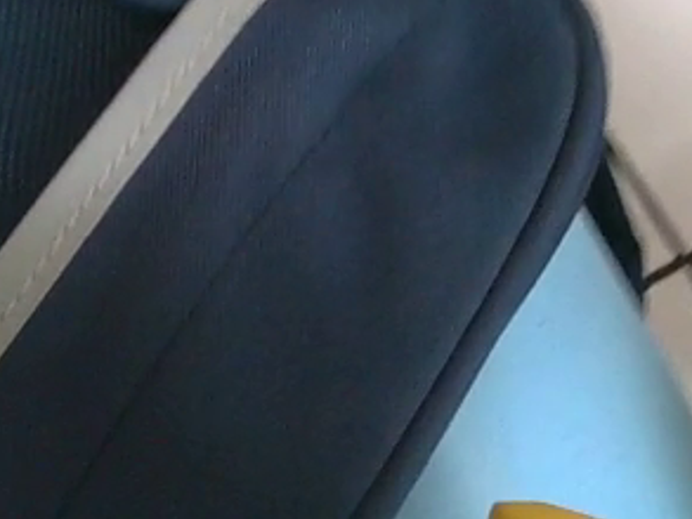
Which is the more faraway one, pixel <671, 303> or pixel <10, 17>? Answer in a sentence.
Of pixel <671, 303> and pixel <10, 17>, the one farther from the camera is pixel <671, 303>.

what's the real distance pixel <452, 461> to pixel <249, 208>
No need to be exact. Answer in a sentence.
The straight-line distance between pixel <452, 461> and pixel <249, 208> is 5 centimeters.

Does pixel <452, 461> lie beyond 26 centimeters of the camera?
nope

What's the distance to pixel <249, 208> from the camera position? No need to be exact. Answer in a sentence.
Looking through the camera, pixel <249, 208> is about 14 centimeters away.

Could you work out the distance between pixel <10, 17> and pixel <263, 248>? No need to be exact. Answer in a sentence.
Measured point to point, pixel <10, 17> and pixel <263, 248> are 7 centimeters apart.

